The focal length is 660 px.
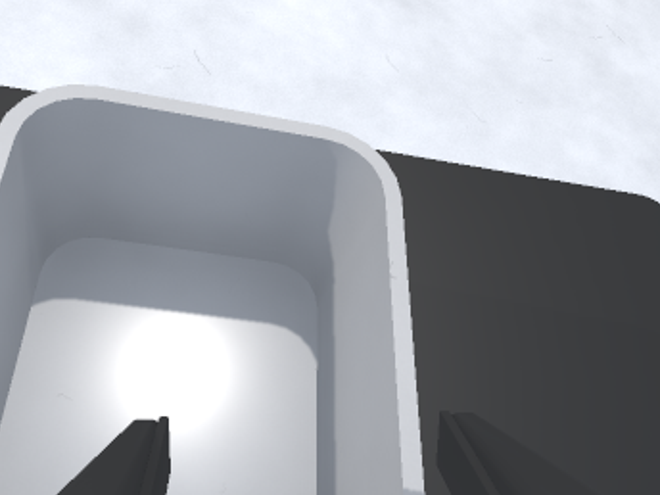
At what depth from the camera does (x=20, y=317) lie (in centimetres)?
17.7

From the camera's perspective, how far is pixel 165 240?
0.210 metres

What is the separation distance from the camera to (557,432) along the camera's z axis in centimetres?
22.2

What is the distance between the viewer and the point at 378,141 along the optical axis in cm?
27.0

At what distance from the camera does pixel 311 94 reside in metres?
0.273

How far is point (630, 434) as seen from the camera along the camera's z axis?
23.0 cm

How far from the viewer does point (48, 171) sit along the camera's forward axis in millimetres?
170

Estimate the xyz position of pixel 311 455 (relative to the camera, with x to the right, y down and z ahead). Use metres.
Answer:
(-0.006, 0.060, 0.192)

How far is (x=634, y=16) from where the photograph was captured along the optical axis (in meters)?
0.369

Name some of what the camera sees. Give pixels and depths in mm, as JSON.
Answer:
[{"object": "bin", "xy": [192, 325], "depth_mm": 202}]
